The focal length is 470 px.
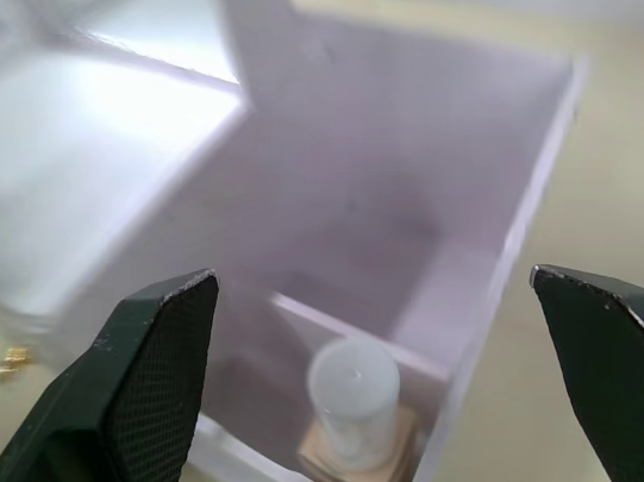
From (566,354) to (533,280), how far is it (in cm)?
2.0

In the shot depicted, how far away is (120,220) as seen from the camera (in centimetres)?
15.4

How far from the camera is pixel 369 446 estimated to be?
0.131 m

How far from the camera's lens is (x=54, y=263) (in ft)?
0.480

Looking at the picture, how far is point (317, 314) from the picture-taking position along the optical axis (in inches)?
6.97

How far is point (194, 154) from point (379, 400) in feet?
0.356

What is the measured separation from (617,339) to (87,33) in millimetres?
274

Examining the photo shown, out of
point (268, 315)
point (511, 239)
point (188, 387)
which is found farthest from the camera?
point (268, 315)

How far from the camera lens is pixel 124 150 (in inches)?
7.09

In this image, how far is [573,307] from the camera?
84 millimetres

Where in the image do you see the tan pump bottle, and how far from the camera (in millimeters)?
(356, 413), 116 millimeters

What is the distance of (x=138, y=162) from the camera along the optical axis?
17.4 cm

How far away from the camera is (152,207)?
0.511 ft

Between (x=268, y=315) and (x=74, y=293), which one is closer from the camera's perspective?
(x=74, y=293)

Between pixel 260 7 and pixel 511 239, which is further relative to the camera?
pixel 260 7

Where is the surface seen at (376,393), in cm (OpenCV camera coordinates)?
(1.4, 3.8, 11.5)

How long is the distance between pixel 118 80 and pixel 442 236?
0.609 feet

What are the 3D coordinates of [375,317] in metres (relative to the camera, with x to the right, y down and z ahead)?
(0.029, 0.041, 0.250)
